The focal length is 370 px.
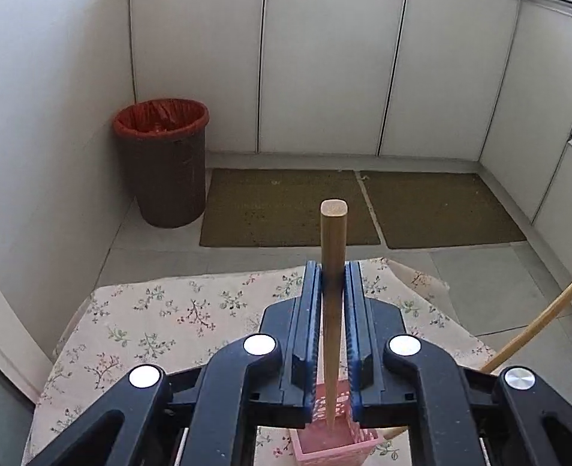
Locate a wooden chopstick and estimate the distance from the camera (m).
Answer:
[334,271], 0.114 m

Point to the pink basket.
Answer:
[333,445]

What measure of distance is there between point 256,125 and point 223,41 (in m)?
0.289

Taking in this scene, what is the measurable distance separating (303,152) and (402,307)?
0.790 meters

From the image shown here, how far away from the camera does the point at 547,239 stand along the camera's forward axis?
0.864 metres

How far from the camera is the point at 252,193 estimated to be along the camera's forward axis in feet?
3.785

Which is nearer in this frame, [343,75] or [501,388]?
[501,388]

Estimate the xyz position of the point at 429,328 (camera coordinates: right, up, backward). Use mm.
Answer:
(197, -140, -484)

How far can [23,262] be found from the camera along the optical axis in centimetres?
54.1

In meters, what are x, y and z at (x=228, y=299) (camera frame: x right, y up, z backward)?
(-0.080, -0.093, -0.507)

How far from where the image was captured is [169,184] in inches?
36.69

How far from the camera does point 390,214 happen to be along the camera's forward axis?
1100mm

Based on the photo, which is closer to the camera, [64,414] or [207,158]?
[64,414]

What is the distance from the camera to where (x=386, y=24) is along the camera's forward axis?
2.959 feet

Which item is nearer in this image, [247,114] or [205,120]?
[205,120]

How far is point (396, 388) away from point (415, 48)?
1.107 m

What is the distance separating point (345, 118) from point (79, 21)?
820 millimetres

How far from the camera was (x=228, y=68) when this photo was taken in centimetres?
98.8

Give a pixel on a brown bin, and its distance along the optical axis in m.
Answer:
(162, 163), 0.877 m

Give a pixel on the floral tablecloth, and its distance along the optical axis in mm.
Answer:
(168, 319), 480 mm

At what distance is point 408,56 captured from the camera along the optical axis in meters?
0.967
